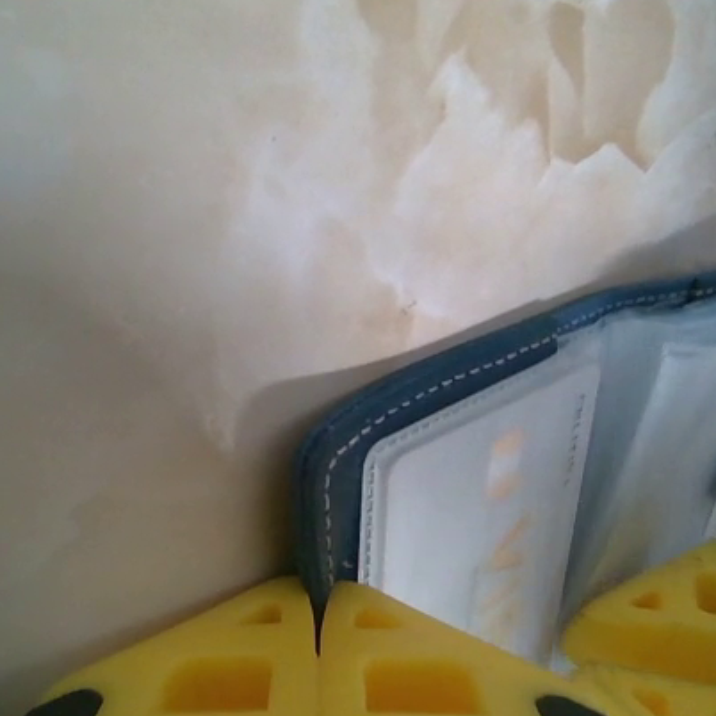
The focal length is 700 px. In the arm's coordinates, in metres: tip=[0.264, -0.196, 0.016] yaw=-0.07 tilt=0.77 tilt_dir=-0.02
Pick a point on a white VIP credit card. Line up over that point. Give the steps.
White VIP credit card: pixel (472, 490)
Spot straight below the gripper: (300, 605)
Error right in the picture ≈ 0.027 m
Error up in the picture ≈ 0.010 m
Picture right, in the arm's axes = (cos(yaw), sin(yaw)) = (cos(-0.07), sin(-0.07)) = (0.998, -0.070)
Picture up, in the arm's axes = (-sin(yaw), cos(yaw)) = (0.070, 0.998)
Move = error right × picture right + error up × picture up = 0.027 × (0.998, -0.070) + 0.010 × (0.070, 0.998) = (0.028, 0.008) m
Goal = tip + move = (0.264, -0.196) + (0.028, 0.008) = (0.292, -0.188) m
Length of the move = √(0.028² + 0.008²) = 0.029 m
Lined up before the move (within 0.02 m)? 0.029 ≥ 0.02, so no
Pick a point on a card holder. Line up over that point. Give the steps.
Card holder: pixel (544, 460)
Spot straight below the gripper: (300, 605)
Error right in the picture ≈ 0.047 m
Error up in the picture ≈ 0.007 m
Picture right, in the arm's axes = (cos(yaw), sin(yaw)) = (cos(-0.07), sin(-0.07)) = (0.998, -0.070)
Picture up, in the arm's axes = (-sin(yaw), cos(yaw)) = (0.070, 0.998)
Move = error right × picture right + error up × picture up = 0.047 × (0.998, -0.070) + 0.007 × (0.070, 0.998) = (0.047, 0.004) m
Goal = tip + move = (0.264, -0.196) + (0.047, 0.004) = (0.311, -0.192) m
Length of the move = √(0.047² + 0.004²) = 0.047 m
Lined up before the move (within 0.02 m)? 0.047 ≥ 0.02, so no
